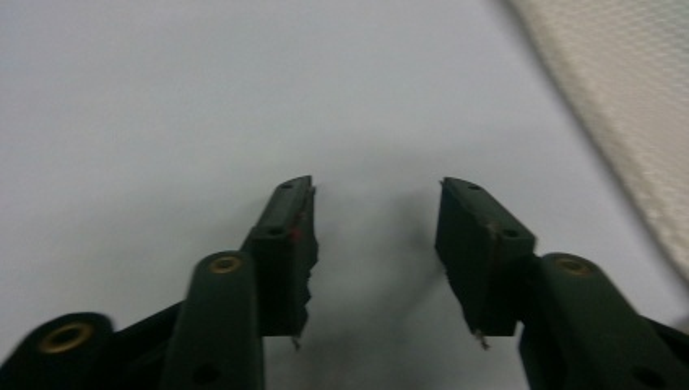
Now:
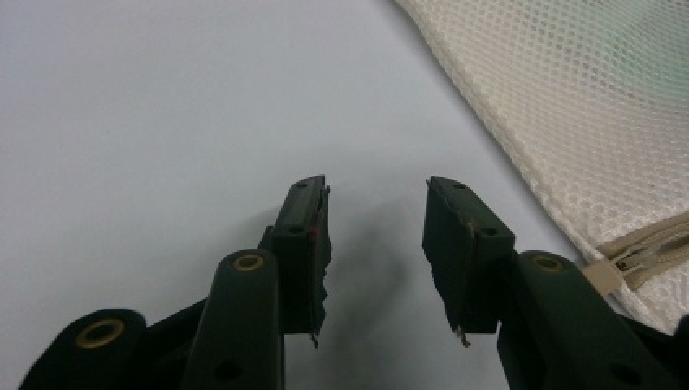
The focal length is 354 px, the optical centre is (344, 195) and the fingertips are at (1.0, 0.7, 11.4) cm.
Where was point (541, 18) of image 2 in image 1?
[682, 19]
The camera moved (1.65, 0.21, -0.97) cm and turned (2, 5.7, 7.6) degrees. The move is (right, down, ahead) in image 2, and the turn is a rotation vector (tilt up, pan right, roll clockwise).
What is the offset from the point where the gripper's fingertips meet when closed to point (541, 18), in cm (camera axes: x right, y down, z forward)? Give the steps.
Same point in image 1: (682, 19)
Lens distortion: small
Corrected for the turn = (682, 19) rotated by (-2, -5.7, -7.6) degrees = (593, 11)
Shift in x = 593 - 541 = 52 px
Pixels from centre = 593 - 344 = 249 px
Depth = (focal length * move right - pixels from centre * move ahead) / shift = (354 * 1.65 - 249 * (-0.97)) / 52 = (584.1 - (-241.53)) / 52 = 825.63 / 52 = 15.9 cm
Right of the camera ~ 9.0 cm
Down from the camera ~ -8.0 cm
From the fingertips = (right, down, depth) - fingertips = (9.0, -8.0, 15.9) - (1.0, 0.7, 11.4) = (8.0, -8.7, 4.5) cm
Between the fingers? no
